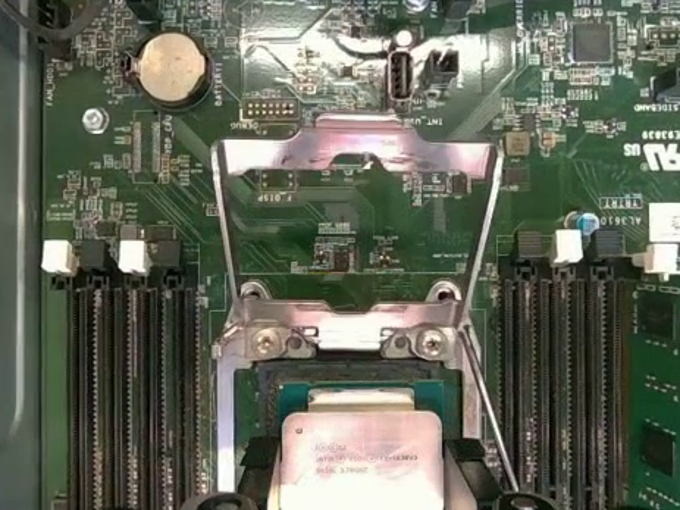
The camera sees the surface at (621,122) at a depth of 16.9 centimetres.
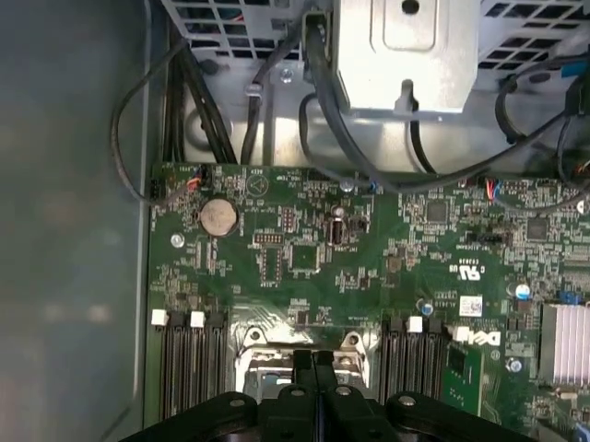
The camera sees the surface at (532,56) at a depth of 19.2 centimetres.
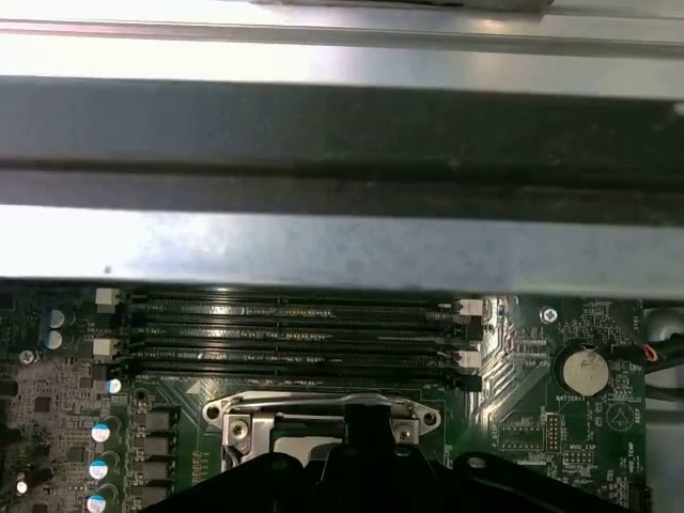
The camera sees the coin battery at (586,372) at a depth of 18.0 centimetres.
